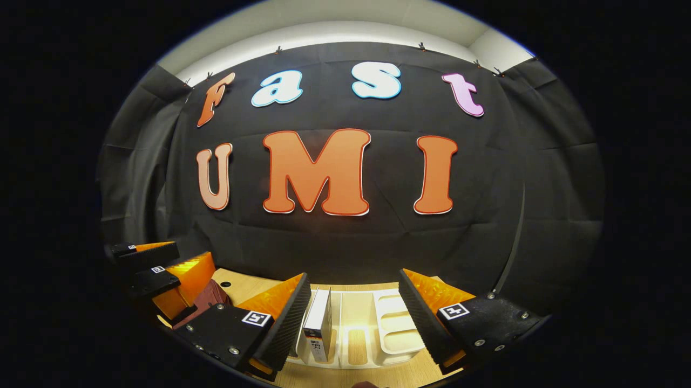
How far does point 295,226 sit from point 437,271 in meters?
0.607

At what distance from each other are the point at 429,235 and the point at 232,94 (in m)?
1.025

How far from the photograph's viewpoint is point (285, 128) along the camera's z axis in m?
0.502

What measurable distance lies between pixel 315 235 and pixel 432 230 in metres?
0.395

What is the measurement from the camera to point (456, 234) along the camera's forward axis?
0.537 metres

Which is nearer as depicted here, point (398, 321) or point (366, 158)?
point (398, 321)

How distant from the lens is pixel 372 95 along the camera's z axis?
47.8cm

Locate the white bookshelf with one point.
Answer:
(397, 328)

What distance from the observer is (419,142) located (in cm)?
48.2

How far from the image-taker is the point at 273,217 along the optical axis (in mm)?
549

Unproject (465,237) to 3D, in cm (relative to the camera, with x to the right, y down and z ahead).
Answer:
(45.8, 17.1, 54.2)

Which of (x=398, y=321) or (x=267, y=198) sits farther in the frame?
(x=267, y=198)

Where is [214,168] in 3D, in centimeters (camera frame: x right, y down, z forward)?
(-52.9, -13.5, 53.3)

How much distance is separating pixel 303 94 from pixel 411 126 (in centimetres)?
38.6

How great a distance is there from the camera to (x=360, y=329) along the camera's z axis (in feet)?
1.194

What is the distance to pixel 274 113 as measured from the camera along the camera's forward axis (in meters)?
0.500

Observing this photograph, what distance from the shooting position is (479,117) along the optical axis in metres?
0.457
